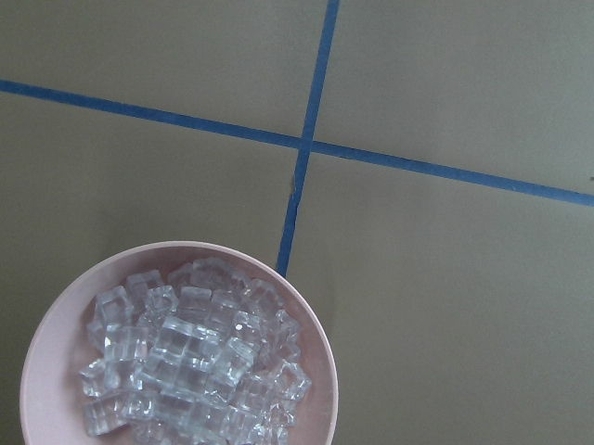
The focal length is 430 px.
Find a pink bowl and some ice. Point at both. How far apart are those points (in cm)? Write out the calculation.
Pink bowl: at (52, 398), depth ~ 29.4 cm
Ice: at (94, 373), depth ~ 31.6 cm
Gap across the image ~ 2.1 cm
Depth gap = 31.6 - 29.4 = 2.2 cm
Straight-line distance = sqrt(gap across the image**2 + depth gap**2) = sqrt(2.1**2 + 2.2**2) = 3.0 cm
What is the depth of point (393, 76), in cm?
38.6
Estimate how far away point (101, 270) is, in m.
0.278
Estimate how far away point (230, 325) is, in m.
0.321
